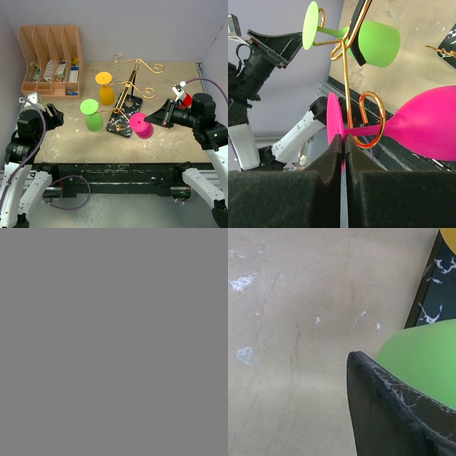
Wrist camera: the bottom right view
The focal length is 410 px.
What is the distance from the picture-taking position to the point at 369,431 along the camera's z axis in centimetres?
12.1

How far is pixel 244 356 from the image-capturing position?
1.243 ft

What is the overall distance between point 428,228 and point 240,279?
24.9cm

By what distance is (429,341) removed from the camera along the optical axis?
0.262 meters

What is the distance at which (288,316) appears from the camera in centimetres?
40.5

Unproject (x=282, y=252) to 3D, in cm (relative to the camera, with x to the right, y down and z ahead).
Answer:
(-6.2, -9.3, 41.0)

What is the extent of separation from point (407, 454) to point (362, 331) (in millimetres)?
355

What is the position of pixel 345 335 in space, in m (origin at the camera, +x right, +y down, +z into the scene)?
(0.002, -0.007, 0.431)

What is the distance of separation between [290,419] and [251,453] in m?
0.048

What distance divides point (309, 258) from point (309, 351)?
98 mm

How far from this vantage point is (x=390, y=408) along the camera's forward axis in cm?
9.9

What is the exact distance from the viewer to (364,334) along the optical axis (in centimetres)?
44.2

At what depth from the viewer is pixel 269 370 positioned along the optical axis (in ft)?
1.275

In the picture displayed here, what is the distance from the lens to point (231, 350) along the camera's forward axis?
1.227 ft

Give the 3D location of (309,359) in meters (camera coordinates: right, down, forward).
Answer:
(-0.033, 0.017, 0.409)

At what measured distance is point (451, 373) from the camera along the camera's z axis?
9.65 inches

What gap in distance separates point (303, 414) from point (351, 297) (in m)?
0.134

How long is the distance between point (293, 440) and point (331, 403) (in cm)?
5.3
